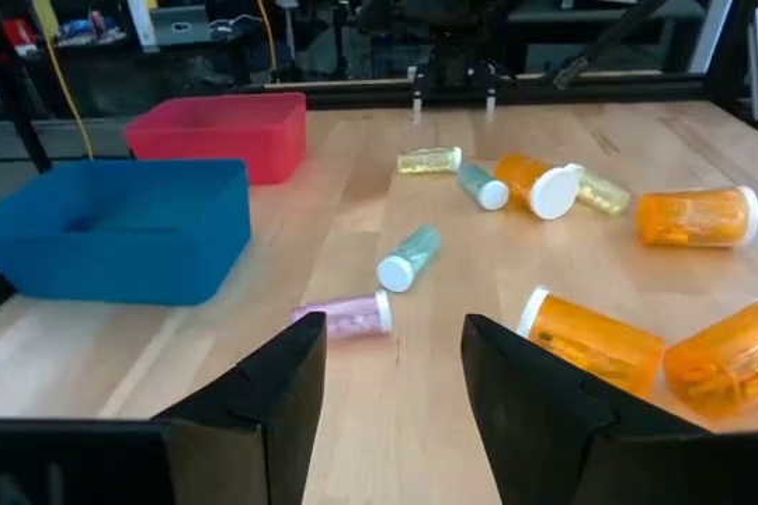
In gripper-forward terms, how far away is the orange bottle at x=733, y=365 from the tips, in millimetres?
96 mm.

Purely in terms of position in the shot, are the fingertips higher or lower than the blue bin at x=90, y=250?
Lower.

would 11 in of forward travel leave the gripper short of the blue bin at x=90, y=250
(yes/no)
No.

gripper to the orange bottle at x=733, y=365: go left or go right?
Right.

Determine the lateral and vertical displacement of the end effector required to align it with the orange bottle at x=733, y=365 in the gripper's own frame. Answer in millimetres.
Right: 177 mm, down: 71 mm.

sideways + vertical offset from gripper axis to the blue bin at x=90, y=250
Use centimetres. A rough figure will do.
Left: 19 cm, down: 5 cm.

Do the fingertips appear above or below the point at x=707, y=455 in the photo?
Above.

